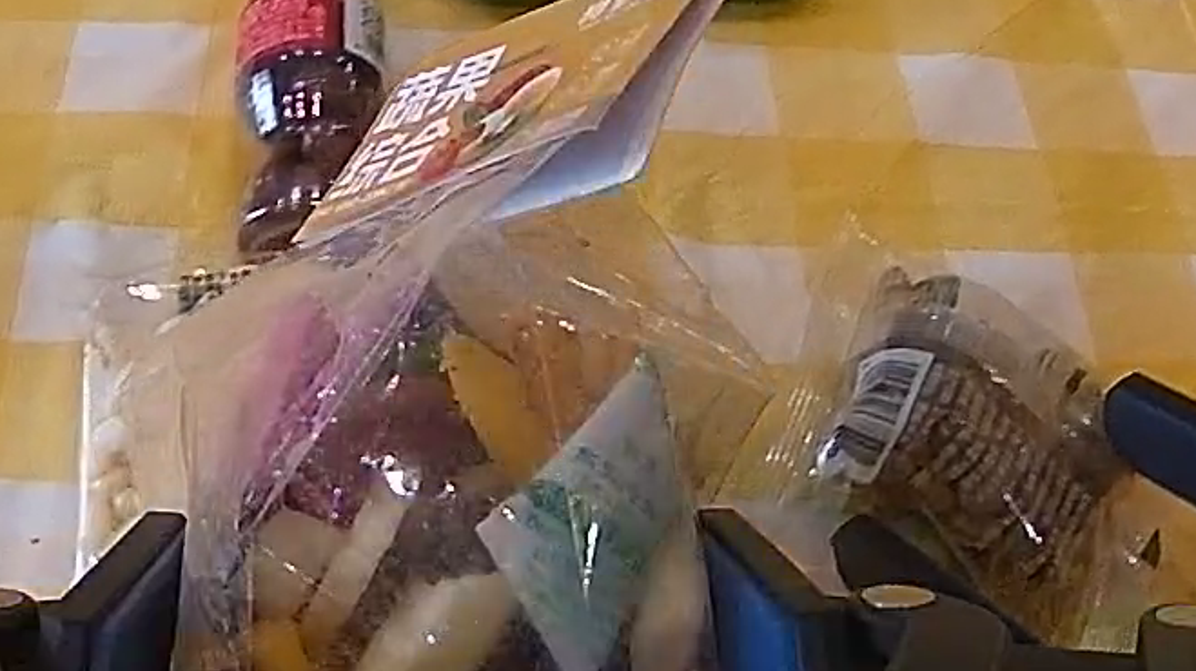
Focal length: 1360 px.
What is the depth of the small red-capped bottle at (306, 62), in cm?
26.1
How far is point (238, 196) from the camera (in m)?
0.267
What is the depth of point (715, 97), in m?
0.290
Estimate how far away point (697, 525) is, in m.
0.133
